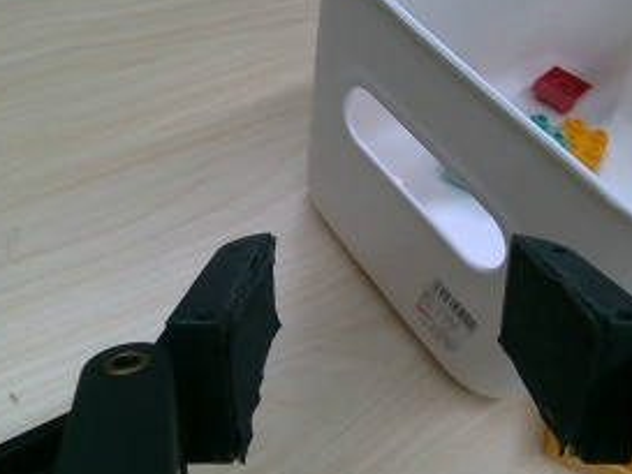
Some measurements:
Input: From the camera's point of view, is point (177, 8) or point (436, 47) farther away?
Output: Point (177, 8)
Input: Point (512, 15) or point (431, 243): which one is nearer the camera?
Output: Point (431, 243)
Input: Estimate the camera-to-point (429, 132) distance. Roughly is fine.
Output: ~16 centimetres
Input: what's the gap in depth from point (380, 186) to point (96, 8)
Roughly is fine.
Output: ~17 centimetres
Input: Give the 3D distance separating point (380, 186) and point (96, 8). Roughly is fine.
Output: ~28 centimetres
